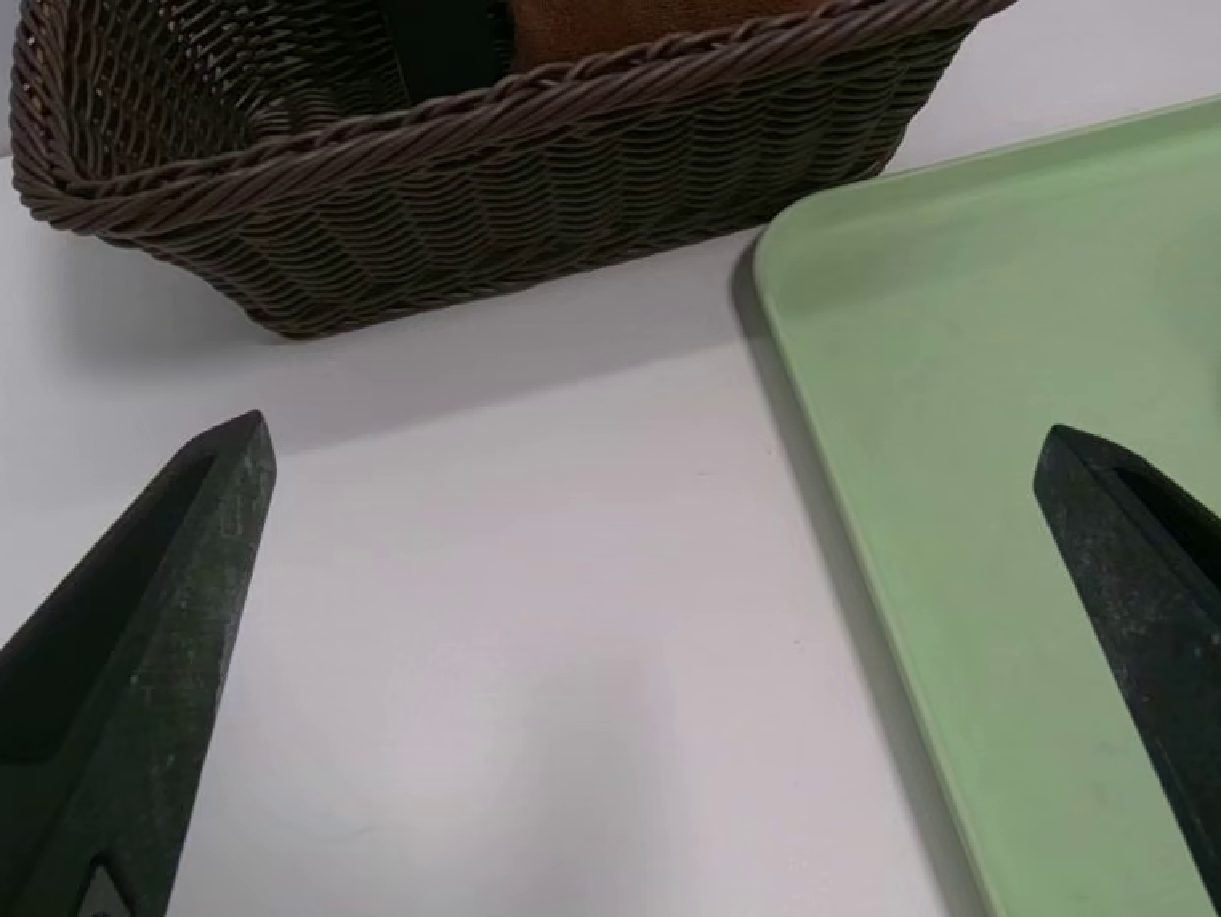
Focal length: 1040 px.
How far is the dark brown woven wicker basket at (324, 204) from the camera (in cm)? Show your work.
Physical size ≈ 27.0 cm
Edge pixels: (12, 115), (909, 115)
Size in pixels = 909 - 12 = 897 px
Distance from the camera = focal length * physical size / size in pixels = 1040 * 27.0 / 897 = 31.3 cm
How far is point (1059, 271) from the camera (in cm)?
33.3
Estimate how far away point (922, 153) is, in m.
0.38
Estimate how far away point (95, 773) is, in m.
0.07
